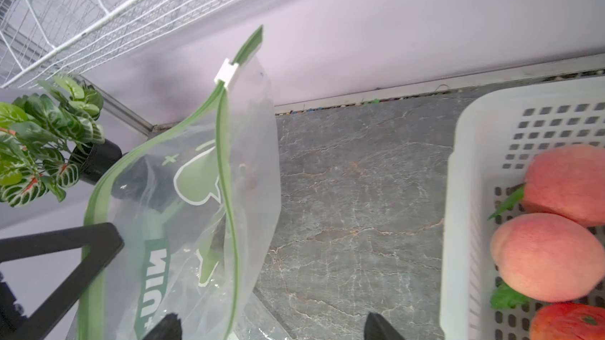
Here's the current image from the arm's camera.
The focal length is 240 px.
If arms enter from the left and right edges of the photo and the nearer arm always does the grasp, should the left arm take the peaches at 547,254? No
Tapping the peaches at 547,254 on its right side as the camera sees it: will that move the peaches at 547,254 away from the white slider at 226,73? No
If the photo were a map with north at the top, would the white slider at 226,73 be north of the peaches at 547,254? Yes
